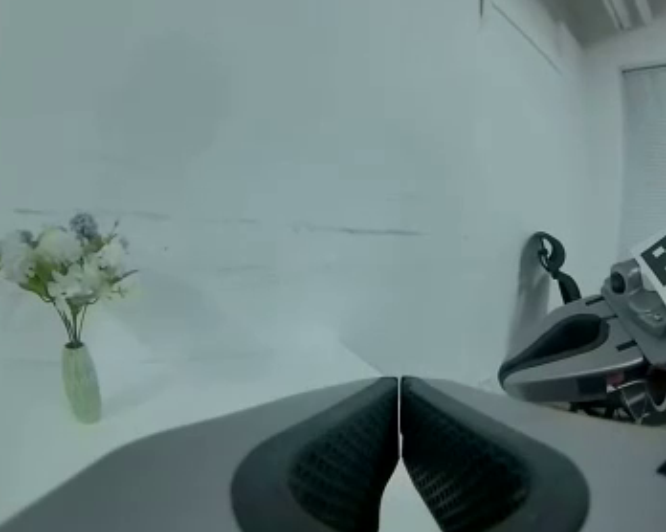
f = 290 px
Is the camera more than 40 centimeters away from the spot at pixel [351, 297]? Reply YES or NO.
YES.
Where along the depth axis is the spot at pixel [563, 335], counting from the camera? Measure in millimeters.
The camera is 188 millimeters from the spot at pixel [563, 335].
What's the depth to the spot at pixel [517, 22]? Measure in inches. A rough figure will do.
42 inches, roughly.
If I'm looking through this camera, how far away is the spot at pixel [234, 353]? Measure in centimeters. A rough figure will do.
Maybe 76 centimeters.
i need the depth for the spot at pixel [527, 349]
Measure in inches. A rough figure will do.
Estimated at 8 inches.
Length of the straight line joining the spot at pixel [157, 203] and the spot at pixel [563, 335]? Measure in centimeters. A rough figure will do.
Roughly 76 centimeters.
